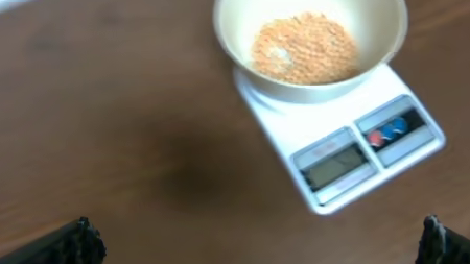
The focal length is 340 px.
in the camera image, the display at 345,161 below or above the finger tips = Above.
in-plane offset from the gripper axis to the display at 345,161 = 3.1 inches right / 4.1 inches down.
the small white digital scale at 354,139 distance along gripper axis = 8.7 inches.
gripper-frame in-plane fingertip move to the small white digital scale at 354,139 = 3.5 inches right / 3.5 inches down.
